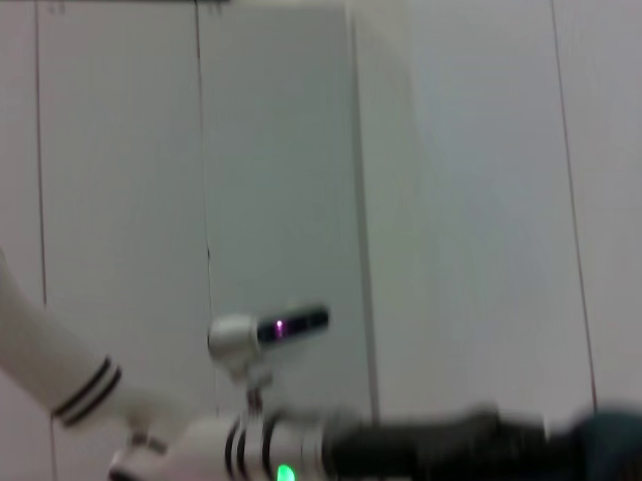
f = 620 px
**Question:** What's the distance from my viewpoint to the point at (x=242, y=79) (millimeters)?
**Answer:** Approximately 1321mm.

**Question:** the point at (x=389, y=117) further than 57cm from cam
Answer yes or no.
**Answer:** yes

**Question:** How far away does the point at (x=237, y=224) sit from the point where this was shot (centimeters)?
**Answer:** Roughly 128.2cm from the viewpoint.

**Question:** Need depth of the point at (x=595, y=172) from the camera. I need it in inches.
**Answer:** Looks like 24.5in.

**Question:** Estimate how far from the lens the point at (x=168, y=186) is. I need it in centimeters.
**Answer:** Around 127.0cm.

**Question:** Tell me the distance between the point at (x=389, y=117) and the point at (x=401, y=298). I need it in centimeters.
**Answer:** Looks like 32.9cm.

